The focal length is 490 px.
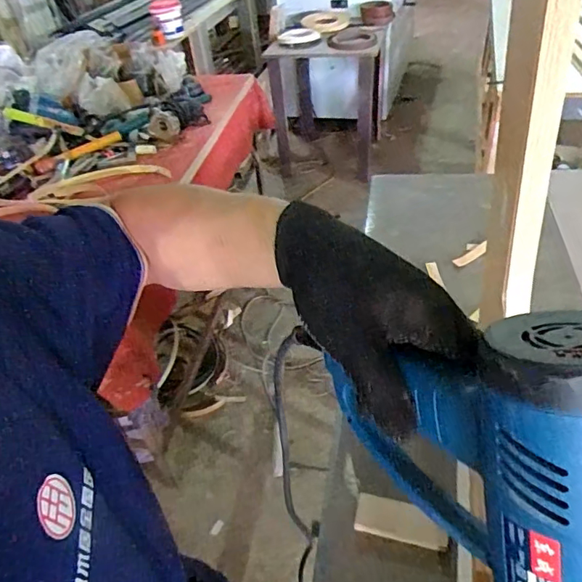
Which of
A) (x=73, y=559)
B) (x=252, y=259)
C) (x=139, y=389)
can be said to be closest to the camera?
(x=73, y=559)

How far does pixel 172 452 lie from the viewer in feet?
5.51

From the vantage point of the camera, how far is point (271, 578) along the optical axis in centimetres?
136.3

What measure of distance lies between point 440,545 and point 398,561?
0.06 m

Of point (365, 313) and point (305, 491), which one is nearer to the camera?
point (365, 313)

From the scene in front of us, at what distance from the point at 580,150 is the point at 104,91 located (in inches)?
85.84

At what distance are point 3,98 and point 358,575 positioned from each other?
1.83 m

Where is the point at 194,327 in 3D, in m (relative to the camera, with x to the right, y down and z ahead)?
(-0.385, 0.147, 1.982)

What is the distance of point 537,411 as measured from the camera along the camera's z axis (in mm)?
187

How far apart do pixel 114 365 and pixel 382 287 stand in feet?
3.02

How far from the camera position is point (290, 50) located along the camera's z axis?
2552 mm

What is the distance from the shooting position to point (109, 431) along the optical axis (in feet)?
1.25

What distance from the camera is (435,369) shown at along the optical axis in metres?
0.27

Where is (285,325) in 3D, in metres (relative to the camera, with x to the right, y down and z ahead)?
(-0.023, 0.147, 2.103)

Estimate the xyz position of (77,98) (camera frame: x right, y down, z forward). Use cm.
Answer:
(-71.7, -64.6, 165.8)

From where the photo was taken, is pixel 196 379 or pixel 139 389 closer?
pixel 139 389

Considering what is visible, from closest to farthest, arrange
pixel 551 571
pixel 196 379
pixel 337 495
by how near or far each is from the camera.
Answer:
pixel 551 571 < pixel 337 495 < pixel 196 379

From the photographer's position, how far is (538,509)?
0.647 ft

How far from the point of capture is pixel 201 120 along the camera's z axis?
1.70m

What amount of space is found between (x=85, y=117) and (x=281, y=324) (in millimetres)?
1064

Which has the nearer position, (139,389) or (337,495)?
(337,495)

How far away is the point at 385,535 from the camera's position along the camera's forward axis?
0.68 meters

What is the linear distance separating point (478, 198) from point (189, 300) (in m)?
1.15
